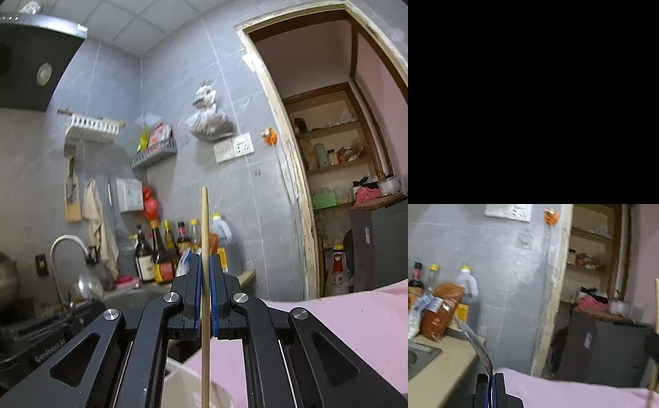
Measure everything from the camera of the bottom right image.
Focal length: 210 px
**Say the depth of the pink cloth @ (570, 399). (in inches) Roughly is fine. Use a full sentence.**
In this image, the depth of the pink cloth @ (570, 399) is roughly 16 inches.

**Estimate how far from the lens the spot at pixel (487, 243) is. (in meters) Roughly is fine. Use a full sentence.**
The spot at pixel (487, 243) is at a depth of 0.73 meters.

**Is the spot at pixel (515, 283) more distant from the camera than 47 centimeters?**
yes

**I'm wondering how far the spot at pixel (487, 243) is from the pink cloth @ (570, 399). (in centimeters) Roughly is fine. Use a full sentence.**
The 3D distance between the pink cloth @ (570, 399) and the spot at pixel (487, 243) comes to 60 centimeters.

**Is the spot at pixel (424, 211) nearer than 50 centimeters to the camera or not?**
no

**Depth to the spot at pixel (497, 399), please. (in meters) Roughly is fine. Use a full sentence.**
The camera sees the spot at pixel (497, 399) at a depth of 0.09 meters.

